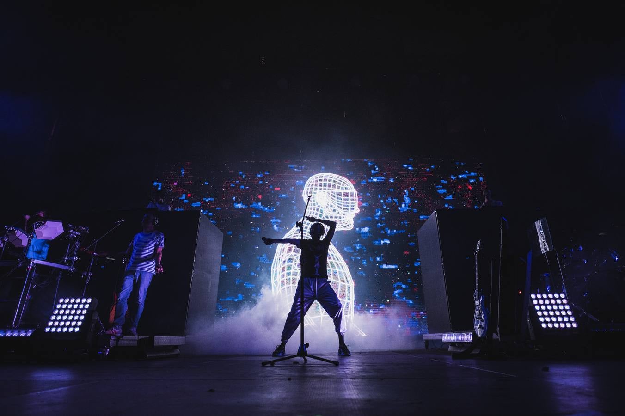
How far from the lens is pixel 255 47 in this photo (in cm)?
638

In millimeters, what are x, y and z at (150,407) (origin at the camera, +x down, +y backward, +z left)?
(701, -1068, 569)

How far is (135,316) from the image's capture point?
414 centimetres

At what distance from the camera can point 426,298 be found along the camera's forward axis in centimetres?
602

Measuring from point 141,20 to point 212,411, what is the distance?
21.5ft

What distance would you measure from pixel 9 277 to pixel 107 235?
144 centimetres

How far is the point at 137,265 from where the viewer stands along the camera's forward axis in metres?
4.30

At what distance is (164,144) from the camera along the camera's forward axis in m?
8.39

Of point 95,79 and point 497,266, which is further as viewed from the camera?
point 95,79

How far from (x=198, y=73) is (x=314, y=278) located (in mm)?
5412

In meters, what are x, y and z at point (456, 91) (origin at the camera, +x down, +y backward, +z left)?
(-2.75, -7.19, -3.41)

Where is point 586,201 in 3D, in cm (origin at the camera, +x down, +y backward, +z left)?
(-14, -686, -616)

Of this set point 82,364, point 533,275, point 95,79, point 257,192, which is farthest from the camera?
point 257,192

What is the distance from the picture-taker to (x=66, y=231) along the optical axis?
16.9ft

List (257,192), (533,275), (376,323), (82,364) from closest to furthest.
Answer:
1. (82,364)
2. (533,275)
3. (376,323)
4. (257,192)

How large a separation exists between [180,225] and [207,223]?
542 mm

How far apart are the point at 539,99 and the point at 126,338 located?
8680 mm

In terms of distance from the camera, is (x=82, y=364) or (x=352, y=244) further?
(x=352, y=244)

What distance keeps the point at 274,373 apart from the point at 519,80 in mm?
7410

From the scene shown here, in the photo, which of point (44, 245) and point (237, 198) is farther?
point (237, 198)

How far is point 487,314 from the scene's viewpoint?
10.7 ft

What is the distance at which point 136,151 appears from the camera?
7.82m

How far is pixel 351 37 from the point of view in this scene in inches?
242
